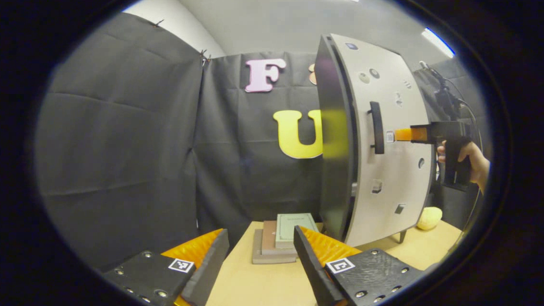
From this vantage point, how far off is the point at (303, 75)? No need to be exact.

~95 cm

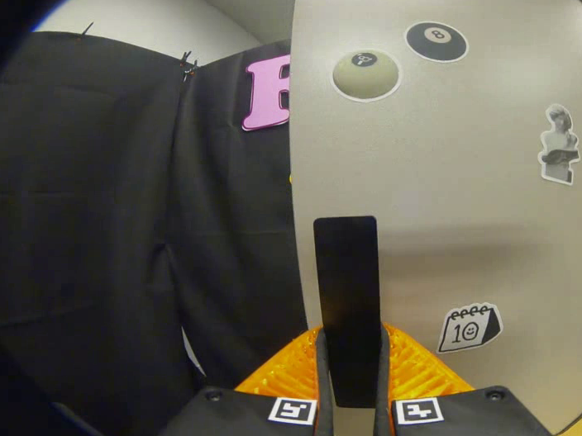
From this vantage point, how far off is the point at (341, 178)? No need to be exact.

~15 cm

